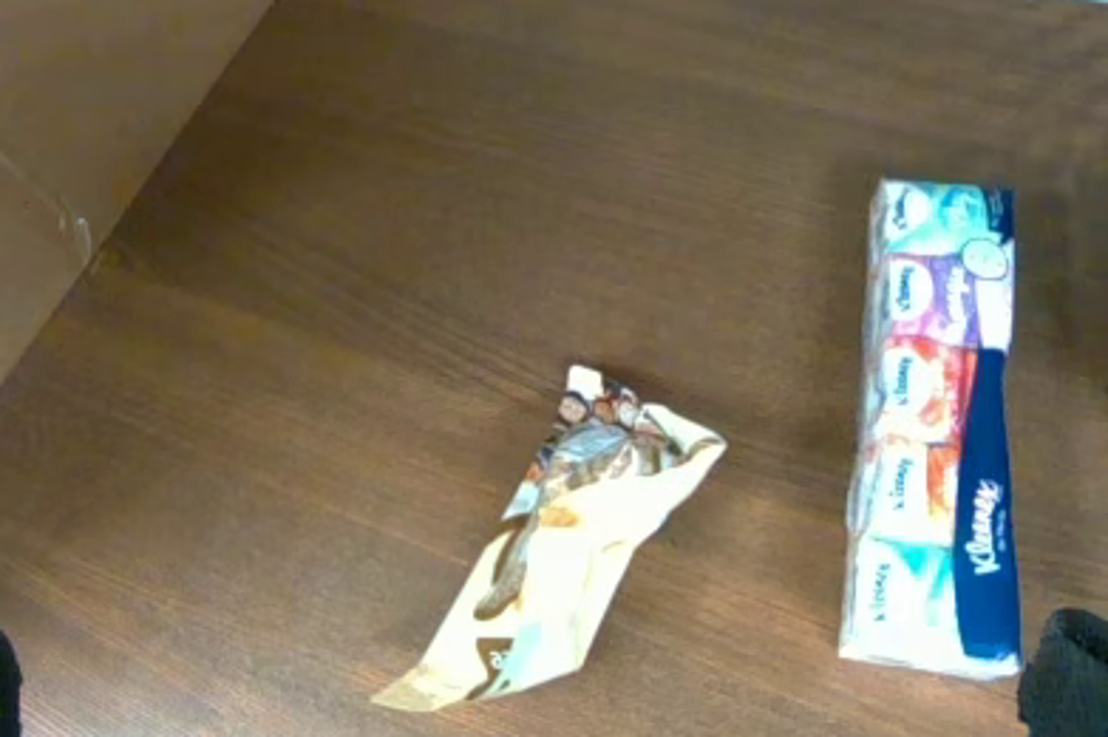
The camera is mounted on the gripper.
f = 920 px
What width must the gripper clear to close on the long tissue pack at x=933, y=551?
Roughly 67 mm

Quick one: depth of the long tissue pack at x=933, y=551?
Roughly 435 mm

